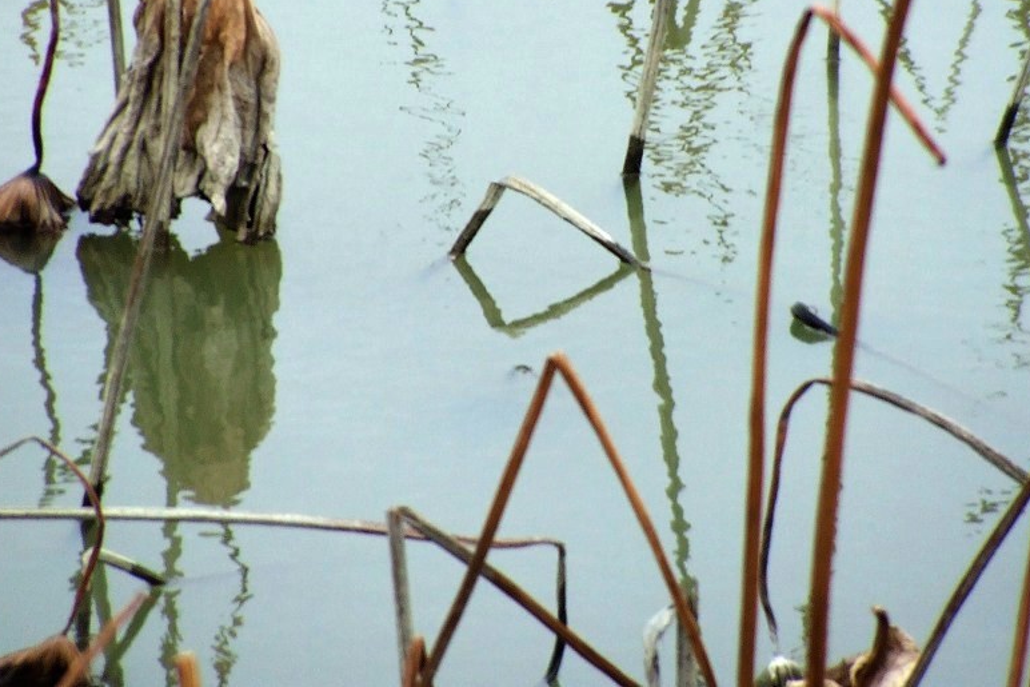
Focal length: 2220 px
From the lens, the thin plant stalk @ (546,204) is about 209 cm away.
